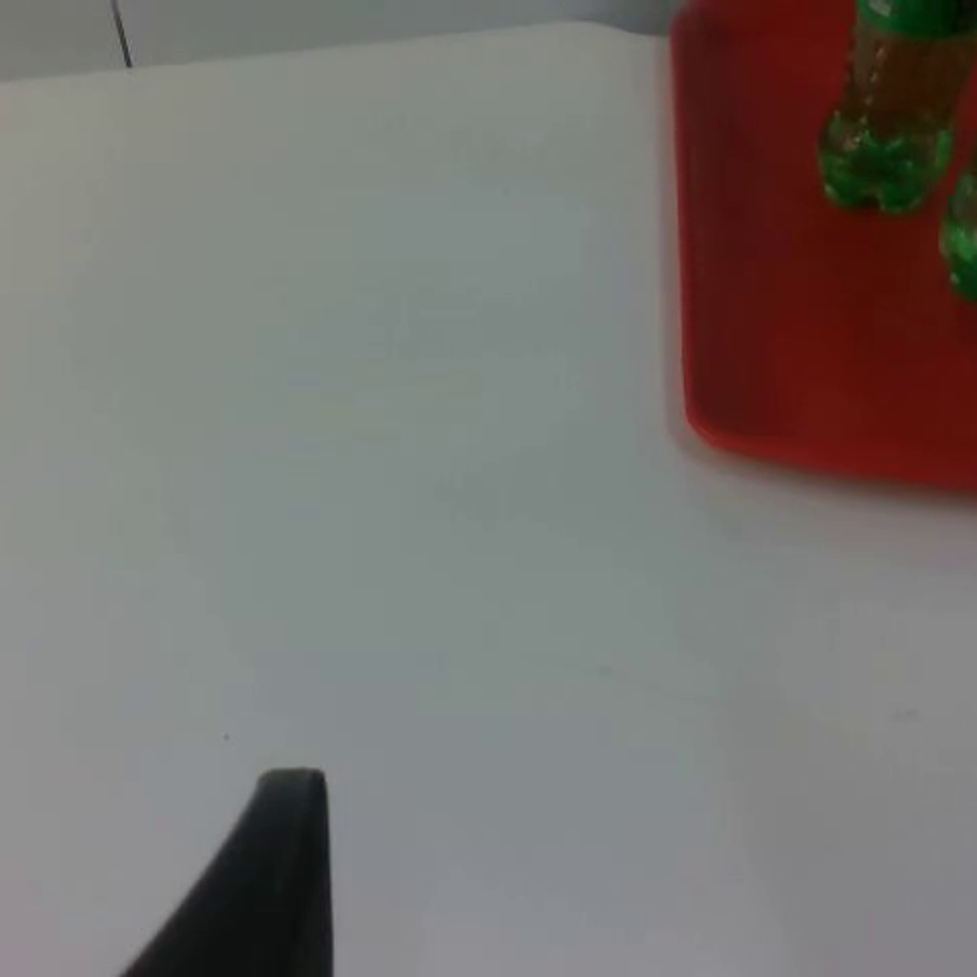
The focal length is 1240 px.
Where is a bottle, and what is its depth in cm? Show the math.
Location: (888, 133)
Edges: (845, 84), (953, 114)
Size in pixels = √((953 − 845)² + (114 − 84)²) = 112 px
Actual size ≈ 4.9 cm
Distance = focal length × actual size / size in pixels = 1240 × 4.9 / 112 = 54.2 cm
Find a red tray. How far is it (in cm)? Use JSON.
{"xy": [833, 355], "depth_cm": 54.8}
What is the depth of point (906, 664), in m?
0.451
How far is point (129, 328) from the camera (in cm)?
59.5
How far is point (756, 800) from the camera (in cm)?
42.2
